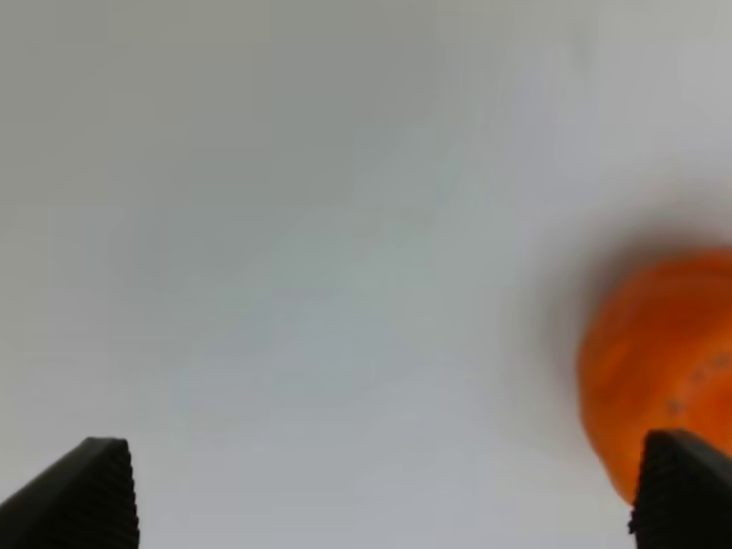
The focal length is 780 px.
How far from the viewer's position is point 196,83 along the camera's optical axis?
0.219 meters

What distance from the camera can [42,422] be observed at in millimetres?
252

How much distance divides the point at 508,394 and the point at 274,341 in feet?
0.232

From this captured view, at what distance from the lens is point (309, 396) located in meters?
0.236

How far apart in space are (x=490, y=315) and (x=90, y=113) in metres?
0.129

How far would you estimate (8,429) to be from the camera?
0.833ft

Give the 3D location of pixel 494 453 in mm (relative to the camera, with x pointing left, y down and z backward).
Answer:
(-38, 53, -232)

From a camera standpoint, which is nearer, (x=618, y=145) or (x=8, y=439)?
(x=618, y=145)

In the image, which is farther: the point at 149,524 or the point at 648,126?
the point at 149,524

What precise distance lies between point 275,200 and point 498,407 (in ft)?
0.290

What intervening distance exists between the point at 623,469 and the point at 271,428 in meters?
0.106

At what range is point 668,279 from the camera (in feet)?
0.667

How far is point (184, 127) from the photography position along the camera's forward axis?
222mm

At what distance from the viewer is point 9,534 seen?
0.272 ft

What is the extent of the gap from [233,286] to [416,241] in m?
0.056

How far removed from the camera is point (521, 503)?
0.235 m

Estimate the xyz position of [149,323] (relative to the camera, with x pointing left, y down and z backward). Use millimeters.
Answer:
(66, 15, -238)

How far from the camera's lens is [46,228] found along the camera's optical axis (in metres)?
0.235

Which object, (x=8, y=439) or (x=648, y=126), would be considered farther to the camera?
(x=8, y=439)

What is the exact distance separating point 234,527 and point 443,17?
168mm

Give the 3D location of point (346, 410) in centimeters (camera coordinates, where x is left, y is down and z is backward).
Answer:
(0.6, 4.1, -23.6)
